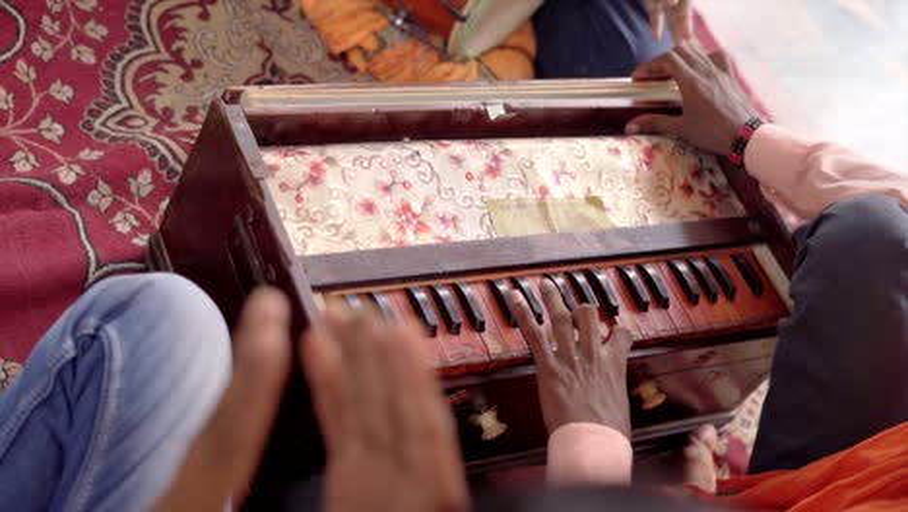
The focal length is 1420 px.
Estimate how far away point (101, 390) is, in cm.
106.8
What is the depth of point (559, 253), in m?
1.395
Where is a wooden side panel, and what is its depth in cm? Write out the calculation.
Pixel: (227, 268)
Edge pixels: (212, 105), (297, 474)
Size in the image = √((297 − 212)² + (474 − 105)²) = 379 px
Actual size ≈ 36.2 cm
Distance from the camera = focal length × actual size / size in the image = 1420 × 36.2 / 379 = 135.6 cm
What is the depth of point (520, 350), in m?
1.319
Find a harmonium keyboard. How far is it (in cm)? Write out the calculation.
Pixel: (462, 255)
Edge pixels: (177, 191), (788, 301)
Size in the image = √((788 − 177)² + (301 − 191)²) = 621 px
Actual size ≈ 61.4 cm
Distance from the camera = focal length × actual size / size in the image = 1420 × 61.4 / 621 = 140.4 cm
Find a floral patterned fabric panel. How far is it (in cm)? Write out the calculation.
Pixel: (480, 177)
Edge pixels: (278, 196), (724, 177)
Size in the image = √((724 − 278)² + (196 − 177)²) = 446 px
Actual size ≈ 44.2 cm
Distance from the camera = focal length × actual size / size in the image = 1420 × 44.2 / 446 = 140.7 cm
